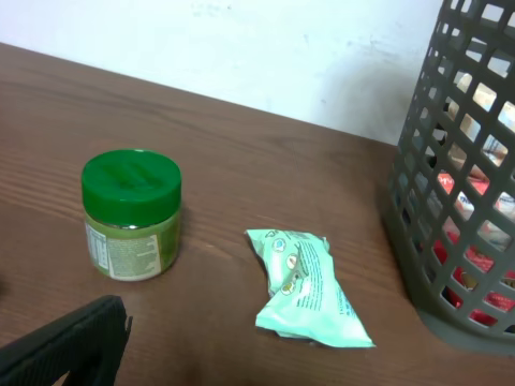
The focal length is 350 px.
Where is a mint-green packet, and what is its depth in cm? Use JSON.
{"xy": [307, 311], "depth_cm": 24.0}
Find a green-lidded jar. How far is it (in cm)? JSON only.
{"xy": [133, 176], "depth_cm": 24.4}
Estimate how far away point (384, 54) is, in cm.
54.1
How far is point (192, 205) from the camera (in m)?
0.36
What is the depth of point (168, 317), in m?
0.25
